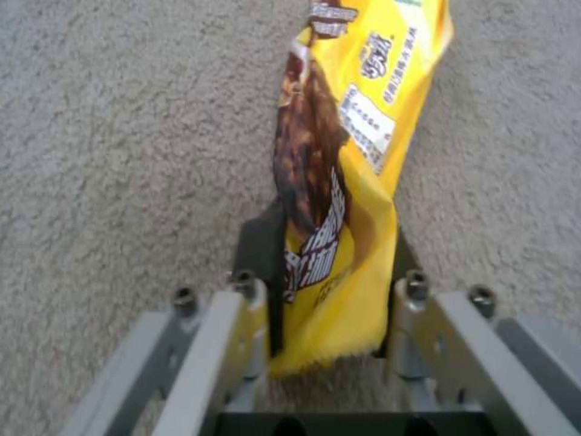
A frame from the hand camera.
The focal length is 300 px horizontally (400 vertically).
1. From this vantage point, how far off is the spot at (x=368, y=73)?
126 mm.
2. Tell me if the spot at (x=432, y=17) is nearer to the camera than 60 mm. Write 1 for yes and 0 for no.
0
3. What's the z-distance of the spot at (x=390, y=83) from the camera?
126 mm.
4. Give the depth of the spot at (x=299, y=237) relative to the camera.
116 mm.
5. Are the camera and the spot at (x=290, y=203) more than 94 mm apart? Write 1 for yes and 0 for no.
1
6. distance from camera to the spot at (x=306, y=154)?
119 mm.
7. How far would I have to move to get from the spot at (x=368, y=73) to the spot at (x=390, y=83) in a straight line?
10 mm.
